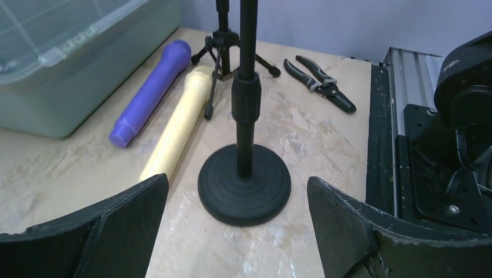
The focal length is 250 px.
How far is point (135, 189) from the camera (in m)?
0.114
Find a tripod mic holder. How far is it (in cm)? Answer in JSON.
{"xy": [224, 39], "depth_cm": 36.3}
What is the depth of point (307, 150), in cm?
34.1
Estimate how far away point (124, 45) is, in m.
0.403
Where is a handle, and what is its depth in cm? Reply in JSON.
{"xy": [294, 72], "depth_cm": 45.0}
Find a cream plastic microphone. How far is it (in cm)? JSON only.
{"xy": [163, 160], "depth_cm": 28.9}
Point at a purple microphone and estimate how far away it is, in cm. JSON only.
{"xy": [176, 52], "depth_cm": 43.1}
